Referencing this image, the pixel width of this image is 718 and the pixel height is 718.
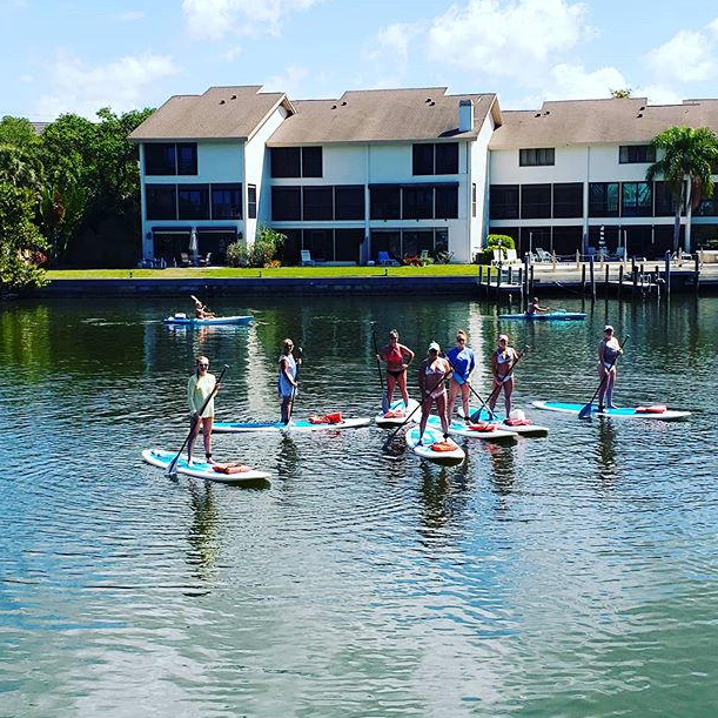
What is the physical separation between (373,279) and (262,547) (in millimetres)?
60043

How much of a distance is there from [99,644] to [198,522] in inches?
215

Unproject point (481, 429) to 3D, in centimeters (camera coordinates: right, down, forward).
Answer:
(315, 182, 2815)

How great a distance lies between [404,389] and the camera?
30403 millimetres

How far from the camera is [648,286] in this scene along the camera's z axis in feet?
245

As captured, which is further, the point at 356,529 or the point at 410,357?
the point at 410,357

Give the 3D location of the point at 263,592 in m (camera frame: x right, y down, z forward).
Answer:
(-1.54, 3.79, 17.71)

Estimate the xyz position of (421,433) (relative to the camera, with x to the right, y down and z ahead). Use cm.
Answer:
(153, 181, 2677)

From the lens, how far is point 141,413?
3284 cm

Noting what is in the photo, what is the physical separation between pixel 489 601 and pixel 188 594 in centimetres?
484

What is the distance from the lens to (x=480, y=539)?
20.1 metres

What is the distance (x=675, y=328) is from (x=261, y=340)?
20.9 m

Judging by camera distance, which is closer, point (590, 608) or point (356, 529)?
point (590, 608)

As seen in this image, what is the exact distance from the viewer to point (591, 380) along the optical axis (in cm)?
3824

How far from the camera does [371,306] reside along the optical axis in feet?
234

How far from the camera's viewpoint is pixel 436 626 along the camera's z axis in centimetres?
1634

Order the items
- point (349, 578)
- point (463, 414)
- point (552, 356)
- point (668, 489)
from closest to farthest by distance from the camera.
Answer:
point (349, 578)
point (668, 489)
point (463, 414)
point (552, 356)

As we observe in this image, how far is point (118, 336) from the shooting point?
5517 cm

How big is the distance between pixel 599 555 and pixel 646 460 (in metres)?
7.14

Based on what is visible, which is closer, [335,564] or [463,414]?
[335,564]

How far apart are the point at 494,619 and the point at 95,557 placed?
7263mm

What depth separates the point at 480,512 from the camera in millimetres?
21737

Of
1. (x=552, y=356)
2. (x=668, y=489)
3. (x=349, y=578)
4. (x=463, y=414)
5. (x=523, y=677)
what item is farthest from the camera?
(x=552, y=356)
